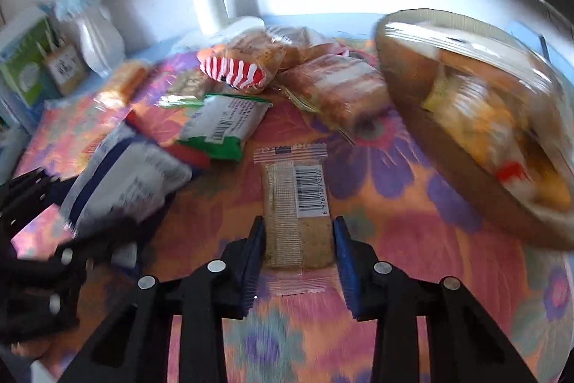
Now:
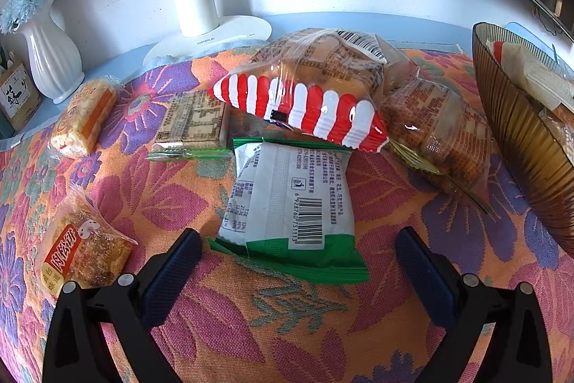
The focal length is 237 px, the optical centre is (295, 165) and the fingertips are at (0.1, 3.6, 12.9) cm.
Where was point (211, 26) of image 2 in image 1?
[221, 25]
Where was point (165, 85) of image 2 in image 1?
[179, 65]
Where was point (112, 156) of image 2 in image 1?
[139, 107]
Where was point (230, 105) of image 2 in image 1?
[207, 75]
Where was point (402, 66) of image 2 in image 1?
[323, 46]
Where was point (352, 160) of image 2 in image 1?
[273, 109]
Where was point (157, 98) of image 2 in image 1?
[173, 73]
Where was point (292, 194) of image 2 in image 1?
[219, 118]
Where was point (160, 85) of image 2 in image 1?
[177, 65]
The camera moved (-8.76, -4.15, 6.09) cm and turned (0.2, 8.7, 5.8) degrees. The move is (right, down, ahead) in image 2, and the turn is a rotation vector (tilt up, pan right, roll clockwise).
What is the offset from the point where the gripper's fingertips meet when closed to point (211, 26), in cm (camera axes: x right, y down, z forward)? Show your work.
In image 1: (221, 25)
Lens distortion: too large to triangulate
Estimated depth ≈ 24.3 cm
Right of the camera ≈ -10.5 cm
Down from the camera ≈ -17.3 cm
From the fingertips = (right, down, depth) - fingertips = (-10.5, -17.3, 24.3) - (0.1, 3.6, 12.9) = (-10.6, -20.9, 11.4) cm
Would the fingertips close on that exact spot? no
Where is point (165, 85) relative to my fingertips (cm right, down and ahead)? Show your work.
In image 1: (179, 65)
Lens distortion: too large to triangulate
Estimated depth ≈ 17.6 cm
Right of the camera ≈ -11.4 cm
Down from the camera ≈ -7.0 cm
From the fingertips = (right, down, depth) - fingertips = (-11.4, -7.0, 17.6) - (0.1, 3.6, 12.9) = (-11.5, -10.6, 4.7) cm
Would the fingertips close on that exact spot? no
